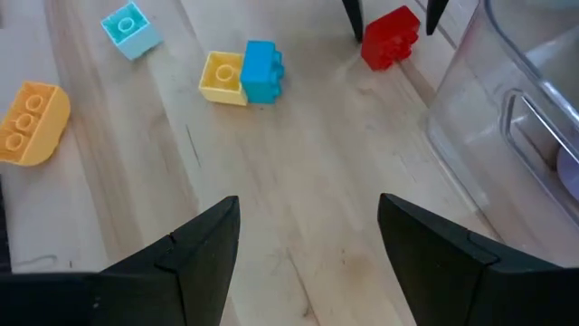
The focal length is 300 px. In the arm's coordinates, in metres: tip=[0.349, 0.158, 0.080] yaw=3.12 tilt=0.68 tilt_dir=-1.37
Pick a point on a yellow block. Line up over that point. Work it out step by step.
Yellow block: at (220, 84)
Where the gripper would land: (328, 231)
Offset right in the picture ~ -0.071 m
Offset up in the picture ~ 0.102 m
Picture right, in the arm's axes = (cos(yaw), sin(yaw)) = (cos(3.12), sin(3.12)) = (-1.000, 0.022)
Picture up, in the arm's axes = (-sin(yaw), cos(yaw)) = (-0.022, -1.000)
Move = offset right * picture right + offset up * picture up = -0.071 * (-1.000, 0.022) + 0.102 * (-0.022, -1.000) = (0.069, -0.104) m
Goal = tip + move = (0.349, 0.158) + (0.069, -0.104) = (0.418, 0.054) m
Length of the move = sqrt(0.069**2 + (-0.104)**2) = 0.125 m
Lined up before the move (within 0.02 m)? 0.125 >= 0.02, so no
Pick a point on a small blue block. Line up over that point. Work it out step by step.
Small blue block: at (131, 32)
Where the gripper would land: (328, 231)
Offset right in the picture ~ -0.147 m
Offset up in the picture ~ 0.155 m
Picture right, in the arm's axes = (cos(yaw), sin(yaw)) = (cos(3.12), sin(3.12)) = (-1.000, 0.022)
Picture up, in the arm's axes = (-sin(yaw), cos(yaw)) = (-0.022, -1.000)
Move = offset right * picture right + offset up * picture up = -0.147 * (-1.000, 0.022) + 0.155 * (-0.022, -1.000) = (0.144, -0.158) m
Goal = tip + move = (0.349, 0.158) + (0.144, -0.158) = (0.493, 0.000) m
Length of the move = sqrt(0.144**2 + (-0.158)**2) = 0.214 m
Lined up before the move (within 0.02 m)? 0.214 >= 0.02, so no
